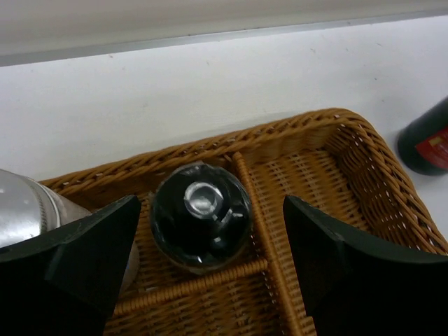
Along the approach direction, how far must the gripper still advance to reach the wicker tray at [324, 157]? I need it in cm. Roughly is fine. About 11 cm.
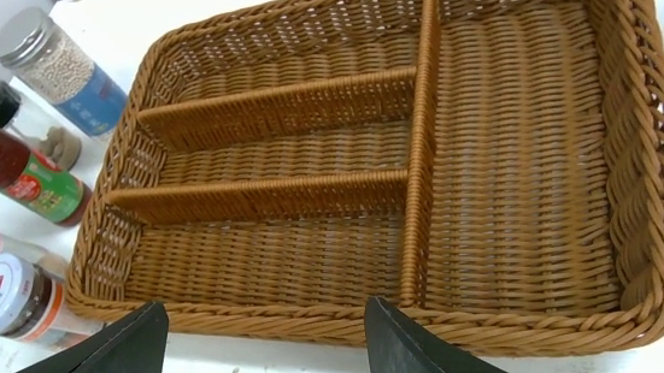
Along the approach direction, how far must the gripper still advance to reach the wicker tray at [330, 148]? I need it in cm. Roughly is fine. About 23 cm.
